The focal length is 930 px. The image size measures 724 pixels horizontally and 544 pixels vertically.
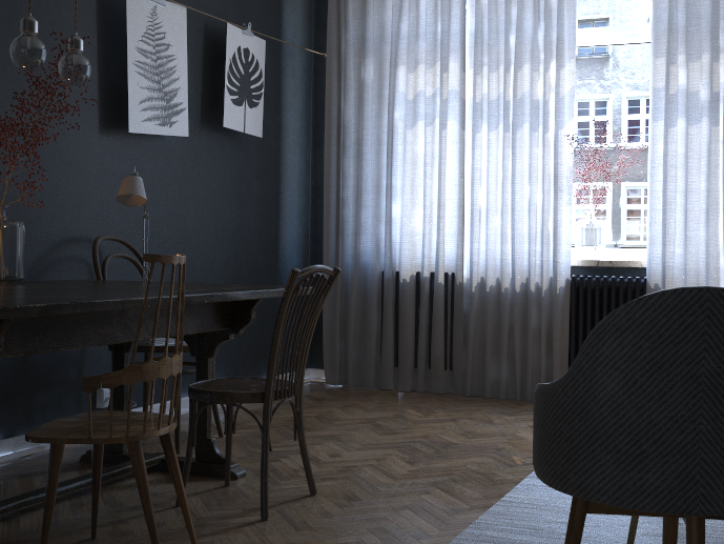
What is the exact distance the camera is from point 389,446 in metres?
4.15

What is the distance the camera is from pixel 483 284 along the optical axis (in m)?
5.56

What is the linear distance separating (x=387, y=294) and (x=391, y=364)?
0.44 m

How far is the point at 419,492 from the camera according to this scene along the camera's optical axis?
132 inches

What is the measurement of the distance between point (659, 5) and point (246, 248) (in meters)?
2.74

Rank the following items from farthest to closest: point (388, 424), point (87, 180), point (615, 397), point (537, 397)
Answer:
point (388, 424)
point (87, 180)
point (537, 397)
point (615, 397)

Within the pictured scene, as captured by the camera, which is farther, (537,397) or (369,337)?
(369,337)

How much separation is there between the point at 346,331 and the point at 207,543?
324cm

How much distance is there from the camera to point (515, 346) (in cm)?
543

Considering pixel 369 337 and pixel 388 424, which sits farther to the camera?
pixel 369 337

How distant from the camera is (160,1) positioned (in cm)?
458

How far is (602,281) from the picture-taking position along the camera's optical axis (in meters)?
5.31

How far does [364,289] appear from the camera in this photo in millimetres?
5925

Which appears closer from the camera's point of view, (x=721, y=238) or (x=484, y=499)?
(x=484, y=499)

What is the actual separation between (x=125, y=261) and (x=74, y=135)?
0.67m

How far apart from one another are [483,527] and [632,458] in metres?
1.17

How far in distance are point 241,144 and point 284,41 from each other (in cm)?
72

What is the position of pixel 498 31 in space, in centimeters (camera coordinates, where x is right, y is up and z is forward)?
(81, 143, 549)

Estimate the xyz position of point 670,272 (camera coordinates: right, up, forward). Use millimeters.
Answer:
(1709, -1, 5051)

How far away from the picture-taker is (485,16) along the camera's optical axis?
5.53 meters

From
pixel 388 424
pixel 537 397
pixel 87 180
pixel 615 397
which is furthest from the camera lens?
pixel 388 424

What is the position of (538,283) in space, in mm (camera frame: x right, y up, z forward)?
(1035, -68, 5405)

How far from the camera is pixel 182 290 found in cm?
267
